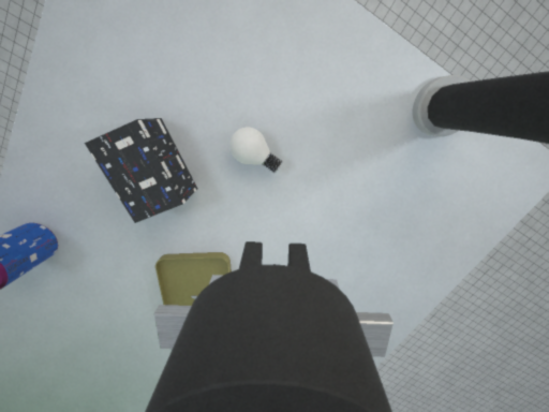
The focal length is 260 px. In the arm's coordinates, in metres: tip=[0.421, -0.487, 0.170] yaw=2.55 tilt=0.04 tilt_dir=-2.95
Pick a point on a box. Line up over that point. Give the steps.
Box: pixel (143, 167)
Going straight down, the gripper lands at: (273, 169)
Error right in the image: about -0.183 m
Error up in the image: about 0.008 m
Image right, in the arm's axes = (cos(yaw), sin(yaw)) = (cos(2.55), sin(2.55)) = (-0.830, 0.558)
Image up, in the arm's axes = (-sin(yaw), cos(yaw)) = (-0.558, -0.830)
Move = error right * image right + error up * image up = -0.183 * (-0.830, 0.558) + 0.008 * (-0.558, -0.830) = (0.147, -0.109) m
Target = tip + move = (0.421, -0.487) + (0.147, -0.109) = (0.568, -0.596) m
Distance to move = sqrt(0.147^2 + (-0.109)^2) = 0.183 m
Already lined up (within 0.02 m)? 0.183 >= 0.02, so no
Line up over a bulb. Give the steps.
Bulb: pixel (253, 149)
Going straight down, the gripper lands at: (273, 169)
Error right in the image: about -0.030 m
Error up in the image: about 0.033 m
Image right, in the arm's axes = (cos(yaw), sin(yaw)) = (cos(2.55), sin(2.55)) = (-0.830, 0.558)
Image up, in the arm's axes = (-sin(yaw), cos(yaw)) = (-0.558, -0.830)
Move = error right * image right + error up * image up = -0.030 * (-0.830, 0.558) + 0.033 * (-0.558, -0.830) = (0.006, -0.044) m
Target = tip + move = (0.421, -0.487) + (0.006, -0.044) = (0.427, -0.531) m
Distance to move = sqrt(0.006^2 + (-0.044)^2) = 0.044 m
Already lined up (within 0.02 m)? 0.044 >= 0.02, so no
